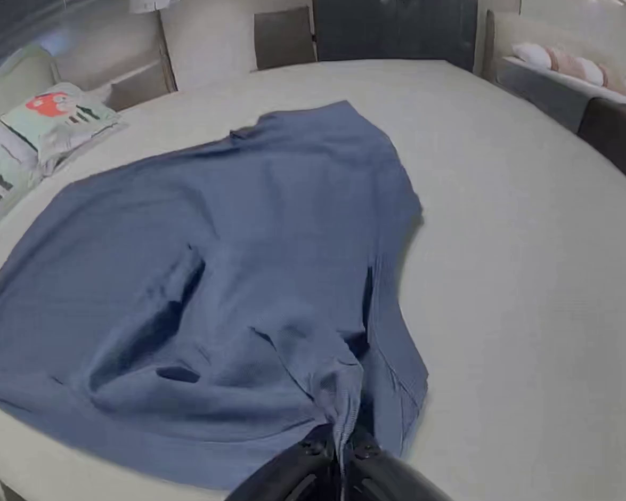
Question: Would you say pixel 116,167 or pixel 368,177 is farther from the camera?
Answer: Between pixel 368,177 and pixel 116,167, the one that lies farther from the camera is pixel 116,167.

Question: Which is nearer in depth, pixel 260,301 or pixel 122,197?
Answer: When pixel 260,301 and pixel 122,197 are compared by distance to the camera, the closer is pixel 260,301.

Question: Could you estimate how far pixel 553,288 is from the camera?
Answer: Pixel 553,288 appears at a camera distance of 178 millimetres.

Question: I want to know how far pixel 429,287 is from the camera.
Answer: The depth of pixel 429,287 is 197 millimetres.

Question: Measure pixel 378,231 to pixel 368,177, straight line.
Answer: The actual distance between pixel 378,231 and pixel 368,177 is close to 84 millimetres.

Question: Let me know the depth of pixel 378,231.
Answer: The camera is separated from pixel 378,231 by 241 millimetres.

